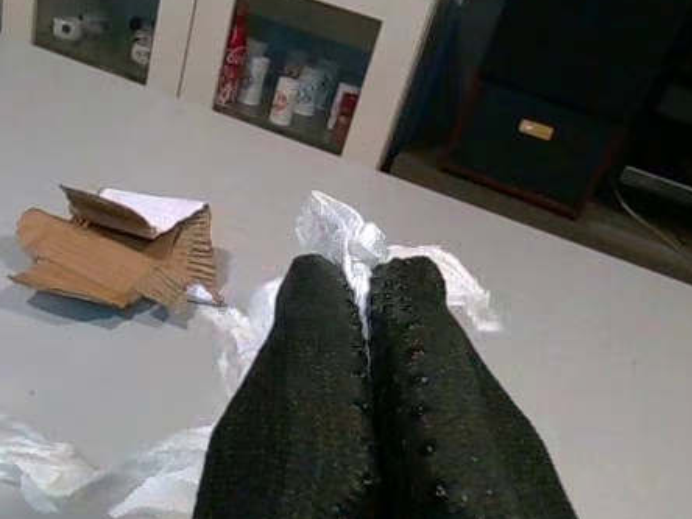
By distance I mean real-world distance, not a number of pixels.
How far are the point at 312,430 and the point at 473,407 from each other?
17 mm

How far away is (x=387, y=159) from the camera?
1.042 meters

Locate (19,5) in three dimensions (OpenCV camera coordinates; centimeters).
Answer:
(-56.5, -43.9, 103.5)

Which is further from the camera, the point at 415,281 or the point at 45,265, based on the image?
the point at 45,265

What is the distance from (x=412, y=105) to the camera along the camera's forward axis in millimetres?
1040

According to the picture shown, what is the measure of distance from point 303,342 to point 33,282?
0.249m

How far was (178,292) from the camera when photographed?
0.314 meters

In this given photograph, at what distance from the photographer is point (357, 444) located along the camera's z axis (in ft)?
0.202

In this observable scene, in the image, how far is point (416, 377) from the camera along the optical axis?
69mm

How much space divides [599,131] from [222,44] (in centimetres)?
59.7

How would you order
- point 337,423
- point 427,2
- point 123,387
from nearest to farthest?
point 337,423 < point 123,387 < point 427,2

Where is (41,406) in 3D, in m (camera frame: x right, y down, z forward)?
(-0.118, 0.057, 0.239)

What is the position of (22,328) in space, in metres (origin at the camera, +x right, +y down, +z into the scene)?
(-0.145, 0.031, 0.274)

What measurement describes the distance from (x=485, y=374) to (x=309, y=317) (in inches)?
0.85

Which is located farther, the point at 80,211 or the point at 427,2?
the point at 427,2

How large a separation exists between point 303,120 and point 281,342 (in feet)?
3.369

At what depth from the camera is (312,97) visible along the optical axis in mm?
1068

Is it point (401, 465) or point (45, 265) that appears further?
point (45, 265)

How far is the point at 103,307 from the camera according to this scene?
0.997 feet

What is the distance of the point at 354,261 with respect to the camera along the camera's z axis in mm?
107

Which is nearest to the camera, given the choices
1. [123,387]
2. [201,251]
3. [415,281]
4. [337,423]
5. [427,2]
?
[337,423]

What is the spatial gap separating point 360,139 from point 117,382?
2.585ft

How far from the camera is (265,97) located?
1.095 m
